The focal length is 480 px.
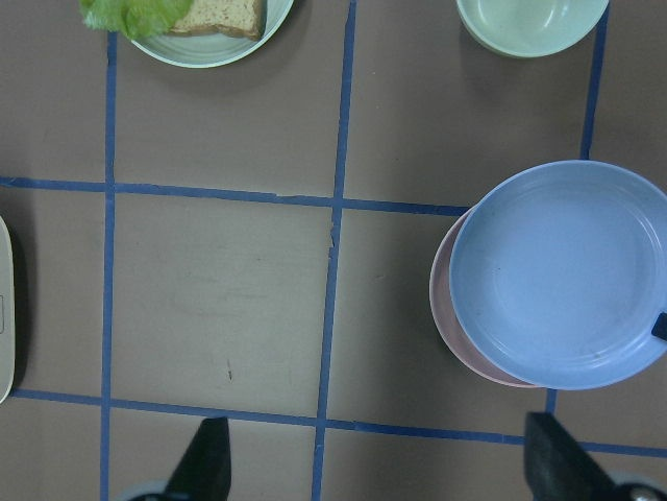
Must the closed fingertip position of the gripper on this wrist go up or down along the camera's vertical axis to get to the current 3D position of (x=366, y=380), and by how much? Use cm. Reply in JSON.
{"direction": "down", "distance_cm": 8.0}

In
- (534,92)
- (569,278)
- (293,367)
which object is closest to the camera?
(569,278)

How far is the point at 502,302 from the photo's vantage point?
0.449 meters

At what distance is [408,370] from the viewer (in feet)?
1.686

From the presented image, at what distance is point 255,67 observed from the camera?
48.6 cm

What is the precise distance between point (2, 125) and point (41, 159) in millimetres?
54

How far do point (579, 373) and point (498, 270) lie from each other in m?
0.118

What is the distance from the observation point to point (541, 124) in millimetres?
477

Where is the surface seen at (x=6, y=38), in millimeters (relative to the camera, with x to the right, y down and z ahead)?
(-341, -222, 497)

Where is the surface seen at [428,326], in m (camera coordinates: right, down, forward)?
(0.097, 0.077, 0.507)

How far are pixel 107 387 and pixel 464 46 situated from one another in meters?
0.520

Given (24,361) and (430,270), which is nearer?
(430,270)

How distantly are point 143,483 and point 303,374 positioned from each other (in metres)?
0.227

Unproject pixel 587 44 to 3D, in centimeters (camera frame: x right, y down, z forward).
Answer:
(24.3, -20.1, 46.6)

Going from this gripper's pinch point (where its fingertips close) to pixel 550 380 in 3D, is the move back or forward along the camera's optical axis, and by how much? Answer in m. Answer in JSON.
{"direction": "forward", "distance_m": 0.279}

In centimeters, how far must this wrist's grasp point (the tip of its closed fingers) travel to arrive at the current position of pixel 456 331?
34.5

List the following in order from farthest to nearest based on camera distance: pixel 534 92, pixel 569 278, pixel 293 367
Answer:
1. pixel 293 367
2. pixel 534 92
3. pixel 569 278

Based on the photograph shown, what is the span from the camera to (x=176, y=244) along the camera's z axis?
511 millimetres

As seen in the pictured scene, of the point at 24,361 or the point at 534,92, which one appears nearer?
the point at 534,92

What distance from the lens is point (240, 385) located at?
52.6 centimetres

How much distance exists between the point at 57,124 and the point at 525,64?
18.90 inches

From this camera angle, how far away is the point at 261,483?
0.538 meters

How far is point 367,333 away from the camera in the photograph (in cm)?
51.2

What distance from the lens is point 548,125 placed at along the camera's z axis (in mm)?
477

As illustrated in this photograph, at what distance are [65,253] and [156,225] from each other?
107mm

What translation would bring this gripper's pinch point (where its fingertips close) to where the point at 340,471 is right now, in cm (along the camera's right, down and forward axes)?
(-0.8, 18.3, 37.1)
